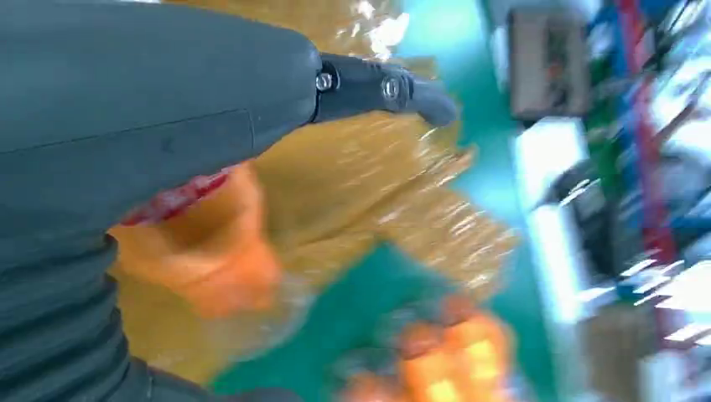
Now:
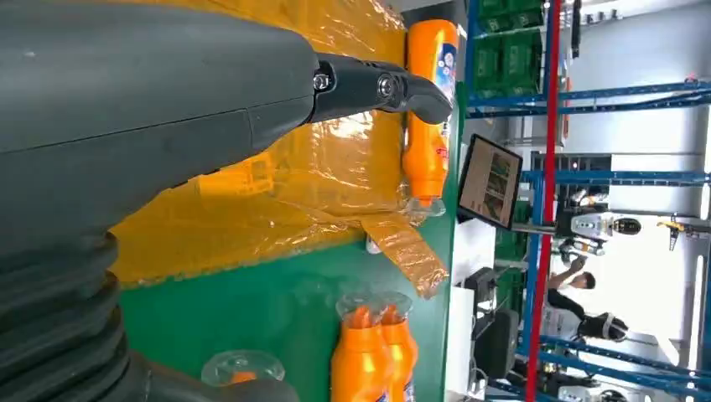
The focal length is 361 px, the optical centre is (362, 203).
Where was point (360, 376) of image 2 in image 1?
out of view
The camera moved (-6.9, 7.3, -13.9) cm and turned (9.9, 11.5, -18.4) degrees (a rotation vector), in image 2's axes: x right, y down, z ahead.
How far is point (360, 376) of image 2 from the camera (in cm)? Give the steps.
Match in image 1: out of view, so can't triangulate
Depth ≈ 42.2 cm
